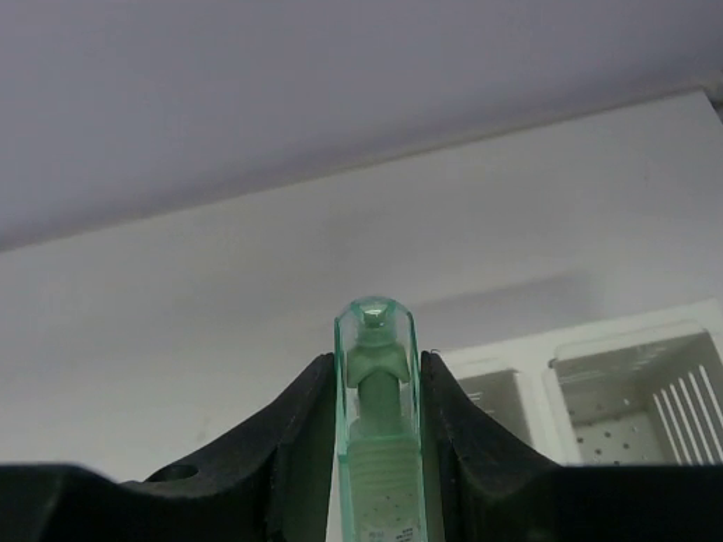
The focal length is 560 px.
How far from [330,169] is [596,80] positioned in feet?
0.753

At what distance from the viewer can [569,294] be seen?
1.268ft

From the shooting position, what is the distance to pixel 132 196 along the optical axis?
1.527ft

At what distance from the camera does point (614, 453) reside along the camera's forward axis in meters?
0.313

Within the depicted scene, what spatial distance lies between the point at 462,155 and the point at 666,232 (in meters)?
0.168

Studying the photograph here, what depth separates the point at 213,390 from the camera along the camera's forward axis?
1.287 feet

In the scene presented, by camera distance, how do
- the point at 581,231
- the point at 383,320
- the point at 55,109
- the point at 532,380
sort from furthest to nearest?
the point at 581,231, the point at 55,109, the point at 532,380, the point at 383,320

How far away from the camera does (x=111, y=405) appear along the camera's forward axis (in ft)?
1.305

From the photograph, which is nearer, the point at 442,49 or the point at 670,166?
the point at 442,49

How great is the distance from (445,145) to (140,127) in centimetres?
23.5

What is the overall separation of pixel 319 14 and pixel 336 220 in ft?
0.495

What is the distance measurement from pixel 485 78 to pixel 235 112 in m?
0.187

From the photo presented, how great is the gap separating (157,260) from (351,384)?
34.0 centimetres

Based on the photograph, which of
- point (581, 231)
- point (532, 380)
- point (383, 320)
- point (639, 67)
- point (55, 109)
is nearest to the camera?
point (383, 320)

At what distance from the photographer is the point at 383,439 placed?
14.6 cm

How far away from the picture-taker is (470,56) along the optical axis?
397 millimetres

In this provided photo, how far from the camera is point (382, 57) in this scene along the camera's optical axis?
385 mm

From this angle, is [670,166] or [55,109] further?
[670,166]

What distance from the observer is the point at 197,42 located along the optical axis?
1.146ft

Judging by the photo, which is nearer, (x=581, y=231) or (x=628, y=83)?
(x=581, y=231)

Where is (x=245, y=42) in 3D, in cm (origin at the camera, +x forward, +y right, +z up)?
(35.5, -7.2, 14.2)

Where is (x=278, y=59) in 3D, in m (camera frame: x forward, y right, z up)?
(0.371, -0.053, 0.138)

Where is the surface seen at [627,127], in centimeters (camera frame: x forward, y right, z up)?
(44.5, 21.9, 11.8)
